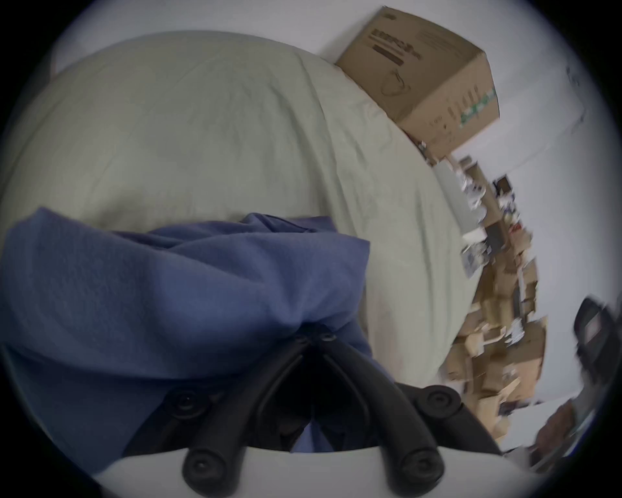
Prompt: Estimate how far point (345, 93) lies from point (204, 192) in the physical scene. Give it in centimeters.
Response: 47.4

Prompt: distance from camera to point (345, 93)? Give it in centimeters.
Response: 36.0

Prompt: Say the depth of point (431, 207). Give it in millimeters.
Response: 329

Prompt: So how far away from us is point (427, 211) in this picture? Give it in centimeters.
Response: 30.3

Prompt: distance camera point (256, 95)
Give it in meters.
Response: 0.172

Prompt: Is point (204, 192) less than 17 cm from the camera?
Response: Yes.

